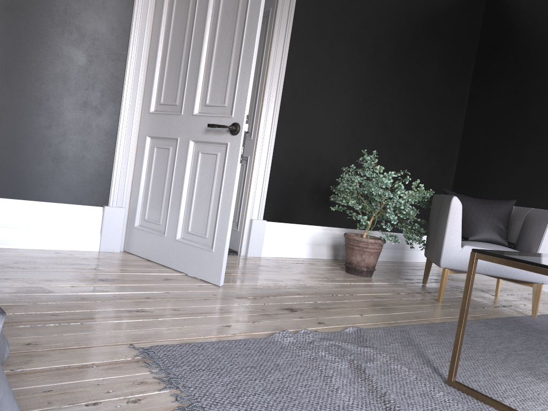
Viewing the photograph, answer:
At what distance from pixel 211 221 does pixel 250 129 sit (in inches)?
61.5

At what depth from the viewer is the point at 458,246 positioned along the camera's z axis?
11.5ft

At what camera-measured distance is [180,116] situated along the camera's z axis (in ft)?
10.7

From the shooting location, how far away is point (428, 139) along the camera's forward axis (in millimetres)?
5548

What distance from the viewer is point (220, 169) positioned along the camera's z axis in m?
3.03

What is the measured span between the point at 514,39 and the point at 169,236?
183 inches

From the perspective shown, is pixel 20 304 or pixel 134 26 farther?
pixel 134 26

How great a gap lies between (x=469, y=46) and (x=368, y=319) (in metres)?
4.36

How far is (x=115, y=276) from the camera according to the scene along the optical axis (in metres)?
2.84

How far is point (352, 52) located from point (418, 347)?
10.6 ft

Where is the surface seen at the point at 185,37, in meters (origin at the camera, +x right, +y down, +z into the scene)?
(-0.61, -1.23, 3.29)

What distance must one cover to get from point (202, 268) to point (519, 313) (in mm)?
2408

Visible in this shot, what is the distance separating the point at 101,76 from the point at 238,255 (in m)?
1.85

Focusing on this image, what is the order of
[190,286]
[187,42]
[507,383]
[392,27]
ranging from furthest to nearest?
[392,27] > [187,42] > [190,286] > [507,383]

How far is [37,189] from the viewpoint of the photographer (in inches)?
127

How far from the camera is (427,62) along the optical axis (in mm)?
5338

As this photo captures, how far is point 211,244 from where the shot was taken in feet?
10.0

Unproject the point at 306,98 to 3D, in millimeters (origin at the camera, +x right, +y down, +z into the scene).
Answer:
(308, -1088, 4440)

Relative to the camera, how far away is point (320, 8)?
438cm

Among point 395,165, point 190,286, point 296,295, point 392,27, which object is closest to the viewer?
point 190,286

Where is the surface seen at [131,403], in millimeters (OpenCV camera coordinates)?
(-420, 557, 1401)

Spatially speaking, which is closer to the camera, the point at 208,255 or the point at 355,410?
the point at 355,410

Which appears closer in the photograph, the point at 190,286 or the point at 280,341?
the point at 280,341
